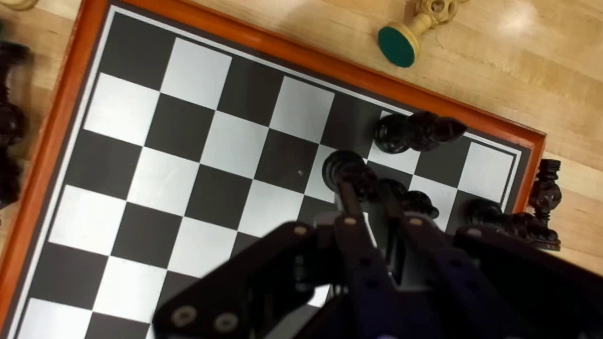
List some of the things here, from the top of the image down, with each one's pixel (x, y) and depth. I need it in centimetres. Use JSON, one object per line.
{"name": "beige chess piece", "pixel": [399, 42], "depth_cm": 25.9}
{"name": "black chess piece", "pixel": [422, 131], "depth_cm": 20.6}
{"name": "chessboard", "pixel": [183, 146], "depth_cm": 24.6}
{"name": "black chess piece", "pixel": [545, 196], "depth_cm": 29.1}
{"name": "black chess piece", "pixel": [417, 201], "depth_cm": 22.3}
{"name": "black chess piece", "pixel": [525, 227], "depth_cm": 23.0}

